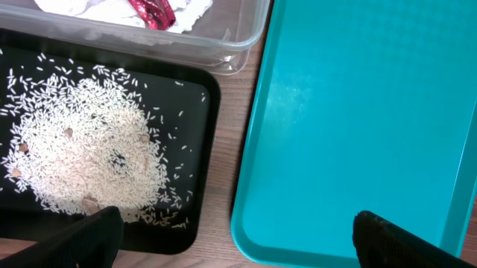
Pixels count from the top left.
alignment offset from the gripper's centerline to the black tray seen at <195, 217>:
left by 1.9 inches, then down by 5.2 inches
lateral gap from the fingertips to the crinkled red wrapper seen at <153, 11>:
left by 3.2 inches
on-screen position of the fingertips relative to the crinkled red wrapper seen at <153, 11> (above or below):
below
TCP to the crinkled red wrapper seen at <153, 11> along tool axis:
7.2 inches
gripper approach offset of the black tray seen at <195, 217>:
5.3 inches
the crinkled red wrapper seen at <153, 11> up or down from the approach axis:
up
